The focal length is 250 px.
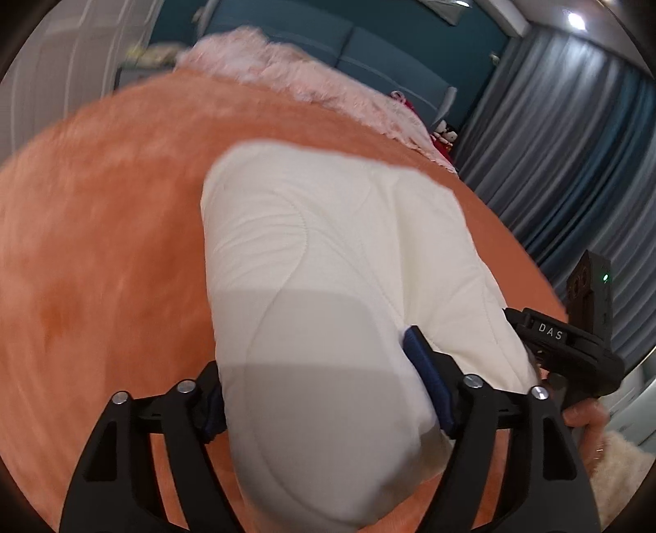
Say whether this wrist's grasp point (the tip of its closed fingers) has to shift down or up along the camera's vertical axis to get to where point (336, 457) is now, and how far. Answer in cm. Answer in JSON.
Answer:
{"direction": "down", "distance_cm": 2.4}

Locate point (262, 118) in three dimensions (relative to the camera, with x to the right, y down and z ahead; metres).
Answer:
(-0.153, -0.344, 0.505)

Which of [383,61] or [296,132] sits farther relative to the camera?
[383,61]

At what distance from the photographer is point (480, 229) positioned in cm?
70.9

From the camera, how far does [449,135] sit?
74.17 inches

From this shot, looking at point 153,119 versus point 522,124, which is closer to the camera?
point 153,119

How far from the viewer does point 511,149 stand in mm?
1421

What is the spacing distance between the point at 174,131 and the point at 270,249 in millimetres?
360

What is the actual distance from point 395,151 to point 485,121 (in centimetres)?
159.3

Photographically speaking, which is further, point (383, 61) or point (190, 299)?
point (383, 61)

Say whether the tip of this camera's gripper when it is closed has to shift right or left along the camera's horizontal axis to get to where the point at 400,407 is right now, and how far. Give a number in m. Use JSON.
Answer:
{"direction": "right", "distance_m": 0.026}

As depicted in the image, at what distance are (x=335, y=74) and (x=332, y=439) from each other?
143.4 centimetres

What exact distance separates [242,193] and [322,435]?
0.117m

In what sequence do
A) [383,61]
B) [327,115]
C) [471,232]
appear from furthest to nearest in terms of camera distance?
1. [383,61]
2. [327,115]
3. [471,232]

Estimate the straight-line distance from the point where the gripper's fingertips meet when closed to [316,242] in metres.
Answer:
0.050

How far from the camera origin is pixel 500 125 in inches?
58.80

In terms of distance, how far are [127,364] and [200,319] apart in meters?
0.063

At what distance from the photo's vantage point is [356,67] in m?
1.266

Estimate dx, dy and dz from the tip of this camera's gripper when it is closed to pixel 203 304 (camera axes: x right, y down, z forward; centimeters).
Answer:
(-9.0, -0.7, 3.6)

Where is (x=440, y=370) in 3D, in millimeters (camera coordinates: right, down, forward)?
(42, 39, 82)

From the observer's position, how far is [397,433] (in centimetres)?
7.1

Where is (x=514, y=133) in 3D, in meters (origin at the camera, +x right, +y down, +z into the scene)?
(1.465, -1.041, 1.370)

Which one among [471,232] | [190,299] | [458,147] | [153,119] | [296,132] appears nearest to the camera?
[190,299]

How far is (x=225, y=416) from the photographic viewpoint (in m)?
0.072

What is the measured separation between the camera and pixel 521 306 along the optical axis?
0.477 meters

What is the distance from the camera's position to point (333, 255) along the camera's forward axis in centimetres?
10.9

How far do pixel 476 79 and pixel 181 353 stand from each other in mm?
2644
